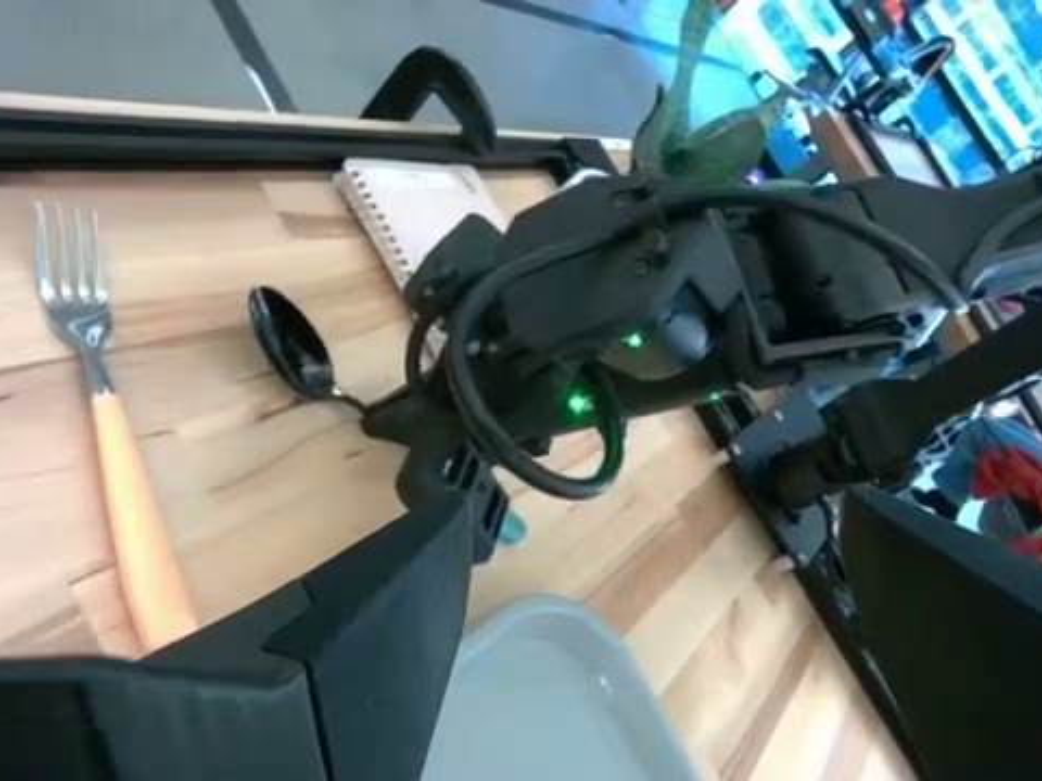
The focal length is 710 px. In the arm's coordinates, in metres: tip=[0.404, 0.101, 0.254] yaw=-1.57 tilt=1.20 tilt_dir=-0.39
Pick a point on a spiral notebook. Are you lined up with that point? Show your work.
Spiral notebook: pixel (422, 207)
Spot straight below the gripper: (139, 770)
Offset right in the picture ≈ 0.042 m
Offset up in the picture ≈ 0.352 m
Picture right, in the arm's axes = (cos(yaw), sin(yaw)) = (cos(-1.57), sin(-1.57)) = (0.001, -1.000)
Picture up, in the arm's axes = (-sin(yaw), cos(yaw)) = (1.000, 0.001)
Move = offset right · picture right + offset up · picture up = 0.042 · (0.001, -1.000) + 0.352 · (1.000, 0.001) = (0.352, -0.042) m
New position = tip + move = (0.404, 0.101) + (0.352, -0.042) = (0.756, 0.059) m
Distance to move = √(0.352² + (-0.042)²) = 0.354 m
Lined up (within 0.02 m)? 0.354 ≥ 0.02, so no
